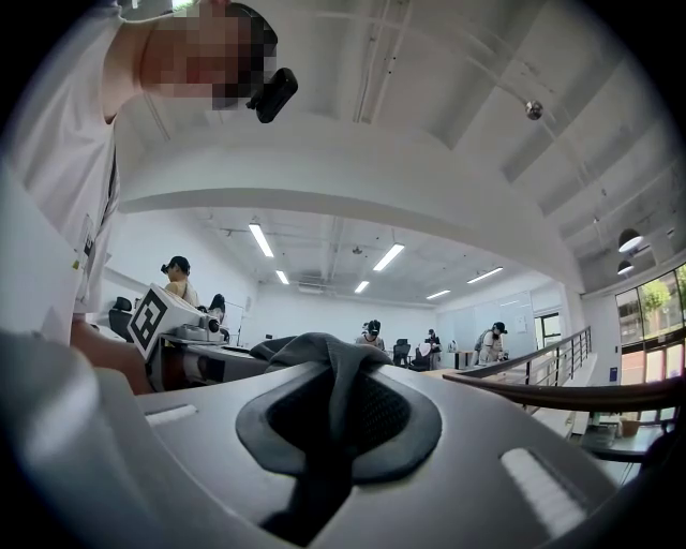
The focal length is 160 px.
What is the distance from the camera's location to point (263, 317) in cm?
610.3

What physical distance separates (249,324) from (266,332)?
801 mm

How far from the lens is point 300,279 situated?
254.88 inches

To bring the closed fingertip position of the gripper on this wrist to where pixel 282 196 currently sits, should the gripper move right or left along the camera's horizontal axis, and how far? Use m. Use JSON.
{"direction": "left", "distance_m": 0.448}

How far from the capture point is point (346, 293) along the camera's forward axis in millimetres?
6705

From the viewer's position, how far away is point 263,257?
5281 millimetres

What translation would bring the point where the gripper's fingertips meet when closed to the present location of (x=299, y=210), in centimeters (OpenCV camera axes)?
(-33.9, -63.5, 120.9)

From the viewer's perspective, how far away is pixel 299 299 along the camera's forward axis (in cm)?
646.7

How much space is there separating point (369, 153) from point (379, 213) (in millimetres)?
680

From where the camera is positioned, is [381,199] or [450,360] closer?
[381,199]

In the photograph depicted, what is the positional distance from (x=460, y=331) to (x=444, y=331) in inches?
28.87

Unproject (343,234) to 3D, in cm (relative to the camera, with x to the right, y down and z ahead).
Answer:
(9.6, -117.2, 423.4)

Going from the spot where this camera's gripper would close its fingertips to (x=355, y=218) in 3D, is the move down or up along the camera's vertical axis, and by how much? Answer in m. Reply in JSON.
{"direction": "up", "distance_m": 0.574}

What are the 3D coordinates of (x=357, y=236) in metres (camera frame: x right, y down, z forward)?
(0.480, -1.147, 4.349)

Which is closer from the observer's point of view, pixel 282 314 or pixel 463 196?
pixel 463 196

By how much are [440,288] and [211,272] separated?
8.374 m

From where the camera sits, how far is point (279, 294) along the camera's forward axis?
6432mm

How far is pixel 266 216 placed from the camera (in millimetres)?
3369

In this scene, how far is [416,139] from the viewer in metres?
1.593

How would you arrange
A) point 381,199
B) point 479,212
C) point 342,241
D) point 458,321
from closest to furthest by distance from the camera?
point 381,199 → point 479,212 → point 342,241 → point 458,321

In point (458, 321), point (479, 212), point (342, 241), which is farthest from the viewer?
point (458, 321)

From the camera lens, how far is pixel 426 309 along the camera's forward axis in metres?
6.850

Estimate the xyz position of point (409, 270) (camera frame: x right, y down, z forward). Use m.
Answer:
(2.677, -0.288, 5.914)

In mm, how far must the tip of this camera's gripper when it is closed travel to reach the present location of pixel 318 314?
6465

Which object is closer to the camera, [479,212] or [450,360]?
[479,212]

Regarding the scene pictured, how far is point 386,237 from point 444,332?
486.9 centimetres

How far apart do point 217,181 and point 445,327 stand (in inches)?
308.12
